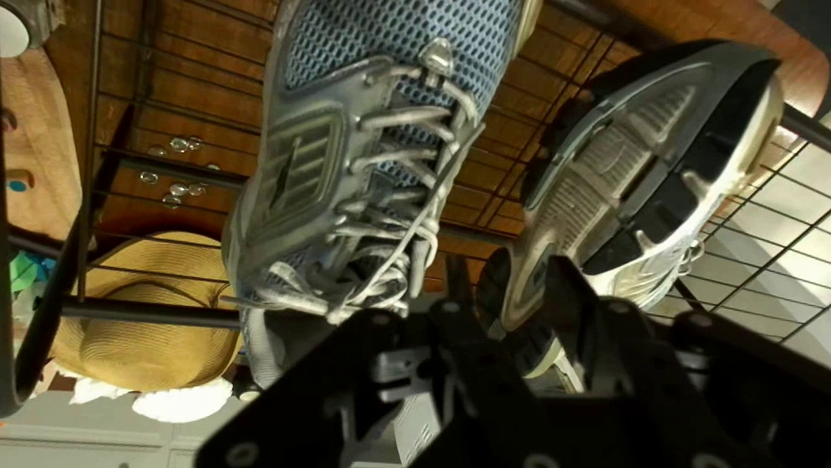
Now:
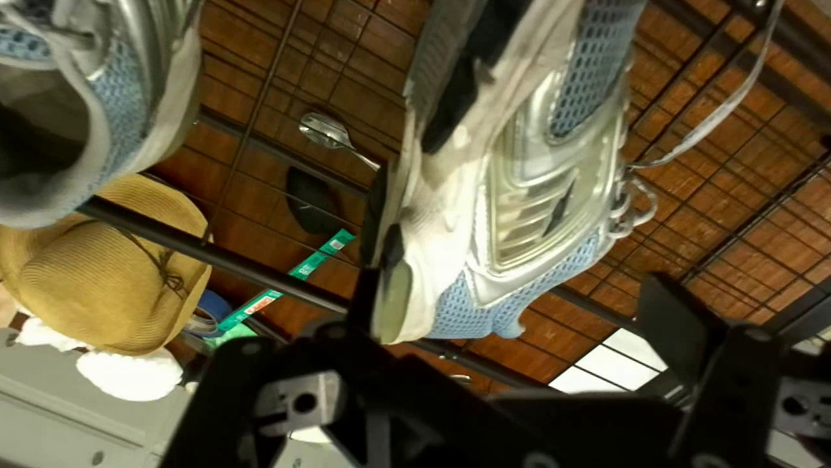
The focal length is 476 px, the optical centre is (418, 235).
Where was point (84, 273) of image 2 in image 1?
[151, 337]
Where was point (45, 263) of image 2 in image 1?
[112, 338]
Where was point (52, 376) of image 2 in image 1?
[50, 409]
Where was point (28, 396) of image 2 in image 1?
[34, 434]
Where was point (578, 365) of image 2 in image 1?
hidden
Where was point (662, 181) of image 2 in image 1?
hidden
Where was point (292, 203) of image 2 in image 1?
hidden
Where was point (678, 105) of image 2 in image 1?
hidden
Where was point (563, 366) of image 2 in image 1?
hidden
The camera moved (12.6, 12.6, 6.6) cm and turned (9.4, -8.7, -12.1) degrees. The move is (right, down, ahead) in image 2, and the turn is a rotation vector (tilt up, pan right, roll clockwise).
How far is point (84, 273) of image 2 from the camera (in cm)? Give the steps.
Same point in image 1: (151, 337)
Lens distortion: small
With the camera's turn undone = (151, 337) rotated by (-9.4, 8.7, 12.1) degrees = (208, 361)
Shift in x = 208 − 84 = 124 px
Pixels from centre = 208 − 418 = -210 px
Depth = (focal length × move right − pixels from centre × move ahead) / shift = (476 × 12.6 − (-210) × 6.6) / 124 = (5997.6 − (-1386)) / 124 = 7383.6 / 124 = 59.5 cm
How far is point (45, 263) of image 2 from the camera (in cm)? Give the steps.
Same point in image 1: (112, 338)
Lens distortion: small
With the camera's turn undone = (112, 338) rotated by (-9.4, 8.7, 12.1) degrees = (175, 353)
Shift in x = 175 − 45 = 130 px
Pixels from centre = 175 − 418 = -243 px
Depth = (focal length × move right − pixels from centre × move ahead) / shift = (476 × 12.6 − (-243) × 6.6) / 130 = (5997.6 − (-1603.8)) / 130 = 7601.4 / 130 = 58.5 cm
